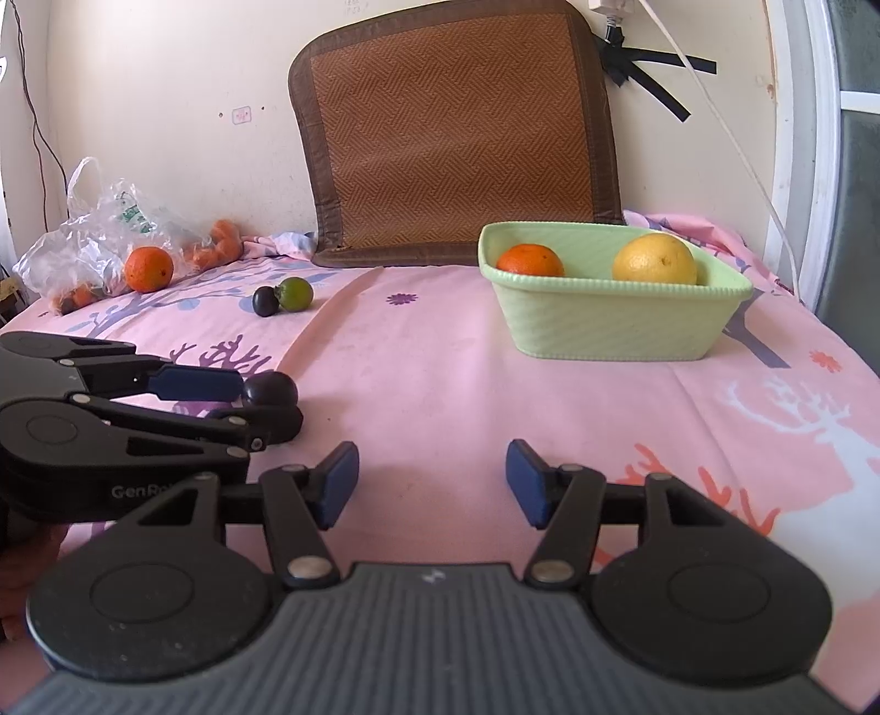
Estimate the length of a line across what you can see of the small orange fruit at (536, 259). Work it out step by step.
Real size ≈ 3.5 cm
Opposite edges: (499, 257), (561, 261)
Size in pixels = √((561 − 499)² + (261 − 257)²) = 62 px
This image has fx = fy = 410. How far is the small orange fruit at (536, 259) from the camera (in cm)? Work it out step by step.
Distance = focal length × real size ÷ size in pixels = 410 × 3.5 ÷ 62 = 23.1 cm
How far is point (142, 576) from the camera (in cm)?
4.4
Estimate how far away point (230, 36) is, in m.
0.408
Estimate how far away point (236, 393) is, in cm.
19.8
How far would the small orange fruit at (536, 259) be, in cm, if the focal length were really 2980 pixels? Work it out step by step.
Distance = focal length × real size ÷ size in pixels = 2980 × 3.5 ÷ 62 = 168.2 cm
